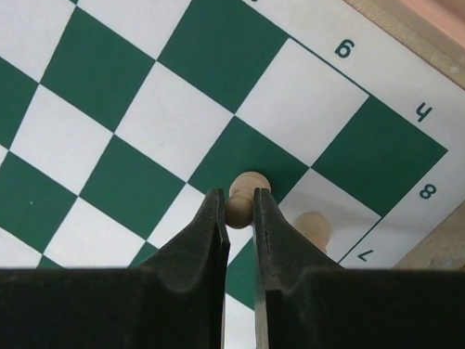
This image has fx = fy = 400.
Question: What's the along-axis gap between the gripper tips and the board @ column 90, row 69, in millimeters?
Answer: Roughly 46mm.

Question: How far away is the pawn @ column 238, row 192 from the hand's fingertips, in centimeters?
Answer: Roughly 0.5cm.

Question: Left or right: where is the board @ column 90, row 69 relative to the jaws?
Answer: Left.

